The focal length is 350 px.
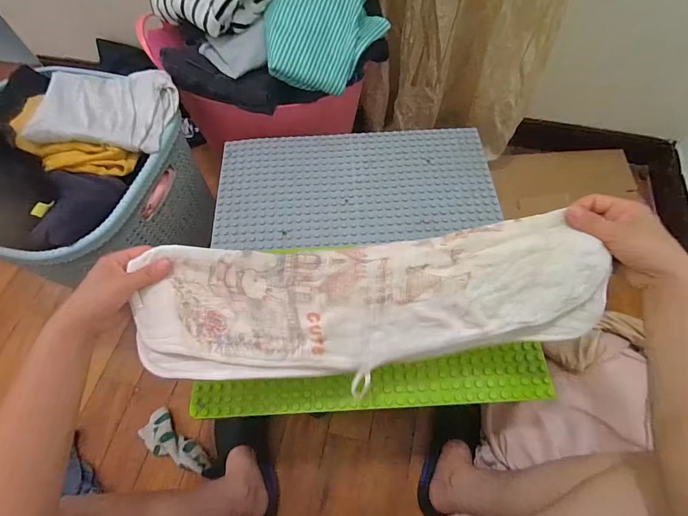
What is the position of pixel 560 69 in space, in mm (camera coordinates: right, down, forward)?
(636, -556, 1039)

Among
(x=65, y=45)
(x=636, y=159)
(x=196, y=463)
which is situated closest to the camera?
(x=196, y=463)

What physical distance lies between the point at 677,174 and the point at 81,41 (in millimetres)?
1809

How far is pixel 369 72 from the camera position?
85.7cm

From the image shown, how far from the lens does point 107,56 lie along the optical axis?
40.99 inches

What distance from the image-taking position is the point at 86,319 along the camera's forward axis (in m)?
0.362

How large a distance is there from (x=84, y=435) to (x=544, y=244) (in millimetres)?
934

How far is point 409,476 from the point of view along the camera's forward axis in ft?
2.347

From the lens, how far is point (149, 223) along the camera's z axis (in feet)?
2.165

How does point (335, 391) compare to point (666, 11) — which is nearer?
point (335, 391)

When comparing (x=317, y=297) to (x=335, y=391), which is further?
(x=335, y=391)

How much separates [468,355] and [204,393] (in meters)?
0.383

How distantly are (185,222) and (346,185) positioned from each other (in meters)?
0.364

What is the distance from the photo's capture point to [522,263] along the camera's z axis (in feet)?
1.273

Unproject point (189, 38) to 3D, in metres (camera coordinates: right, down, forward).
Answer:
(-0.313, -0.446, 0.717)

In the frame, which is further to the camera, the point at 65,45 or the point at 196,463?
the point at 65,45

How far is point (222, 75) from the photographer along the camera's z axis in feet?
2.101

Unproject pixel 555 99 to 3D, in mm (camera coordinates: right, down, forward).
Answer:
(643, -482, 1074)

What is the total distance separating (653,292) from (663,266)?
0.028m

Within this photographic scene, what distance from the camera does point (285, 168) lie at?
67.0 centimetres

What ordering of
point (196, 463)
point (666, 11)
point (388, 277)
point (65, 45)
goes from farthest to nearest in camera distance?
point (65, 45), point (666, 11), point (196, 463), point (388, 277)

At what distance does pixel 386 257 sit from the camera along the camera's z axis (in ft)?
1.299

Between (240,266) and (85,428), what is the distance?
0.654 metres
